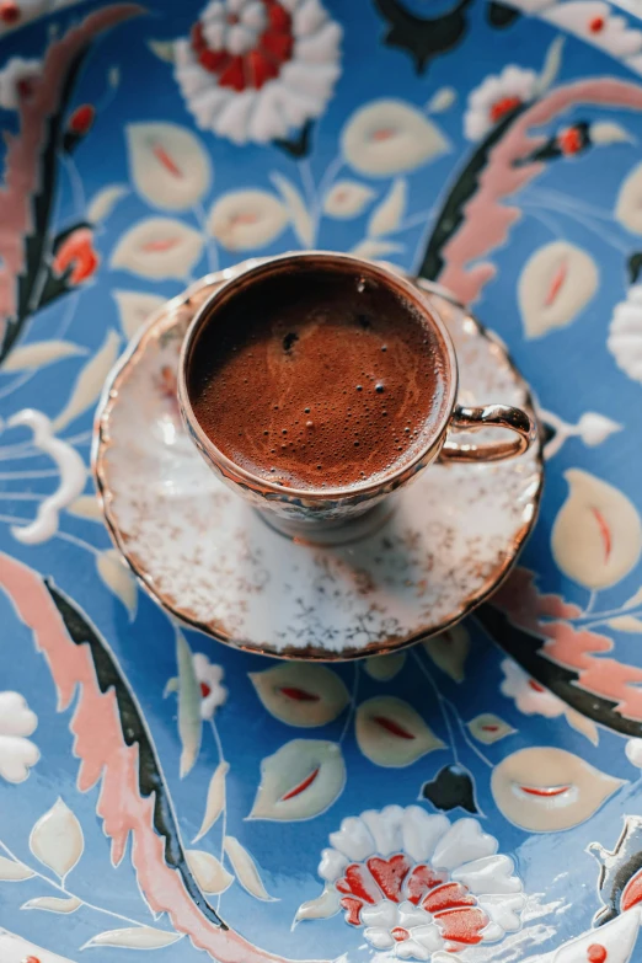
The depth of the saucer at 277,568 is 0.37 m.
The coffee cup at 328,391 lies at a distance from the saucer at 277,568 of about 0.04 m.
The coffee cup is at a depth of 0.36 m.
The surface at 35,124 sits 0.41 m from the camera.
The distance separating the surface at 463,221 and the surface at 5,405 is roughly 0.13 m.
